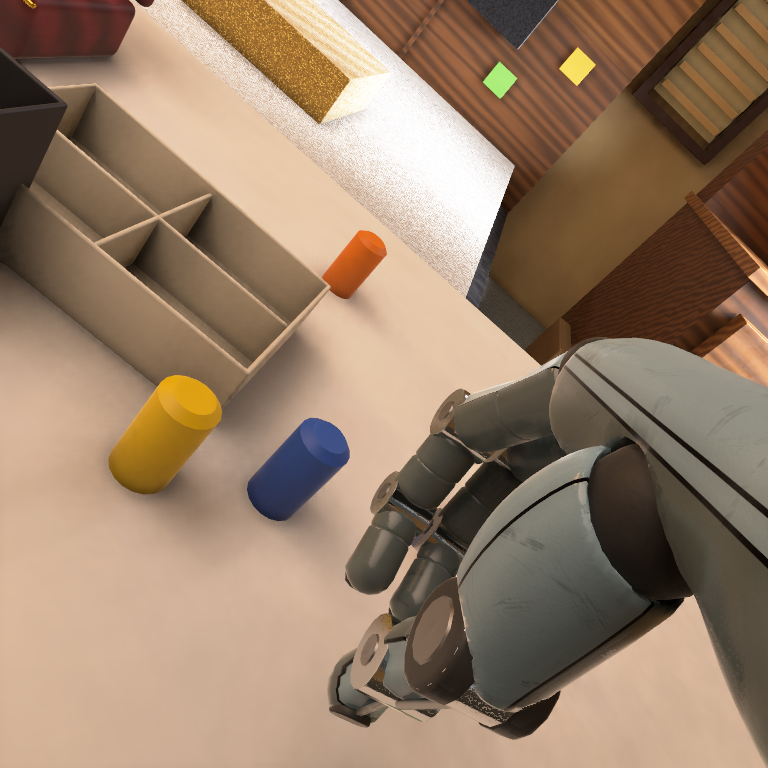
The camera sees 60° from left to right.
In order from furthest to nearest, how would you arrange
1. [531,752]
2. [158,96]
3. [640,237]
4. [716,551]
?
[640,237] > [158,96] > [531,752] > [716,551]

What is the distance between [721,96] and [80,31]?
2952 mm

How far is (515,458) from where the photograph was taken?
0.20 metres

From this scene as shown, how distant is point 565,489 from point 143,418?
221 mm

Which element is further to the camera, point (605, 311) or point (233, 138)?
point (605, 311)

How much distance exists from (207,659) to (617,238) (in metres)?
3.23

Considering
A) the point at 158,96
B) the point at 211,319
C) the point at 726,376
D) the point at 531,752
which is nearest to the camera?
the point at 726,376

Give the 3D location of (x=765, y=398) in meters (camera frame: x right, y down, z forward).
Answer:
(0.055, 0.002, 0.096)

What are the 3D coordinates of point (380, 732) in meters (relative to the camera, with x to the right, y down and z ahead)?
(-0.002, 0.158, 0.301)

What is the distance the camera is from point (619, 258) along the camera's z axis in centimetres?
320.6

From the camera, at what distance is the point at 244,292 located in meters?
0.39

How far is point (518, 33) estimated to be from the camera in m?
2.54

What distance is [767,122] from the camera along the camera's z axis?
2.82 meters

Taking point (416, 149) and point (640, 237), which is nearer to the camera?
point (416, 149)

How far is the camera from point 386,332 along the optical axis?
56.8cm

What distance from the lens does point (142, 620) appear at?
264mm

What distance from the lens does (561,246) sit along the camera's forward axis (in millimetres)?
3244

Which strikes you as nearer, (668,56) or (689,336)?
(689,336)

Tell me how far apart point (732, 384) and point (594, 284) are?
337.0 cm

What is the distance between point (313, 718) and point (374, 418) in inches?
8.66

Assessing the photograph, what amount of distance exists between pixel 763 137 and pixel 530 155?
2.909ft

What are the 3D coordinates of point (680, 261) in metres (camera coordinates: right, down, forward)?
(1.066, -0.440, 2.394)

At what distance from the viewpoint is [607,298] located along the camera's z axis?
2.77 metres
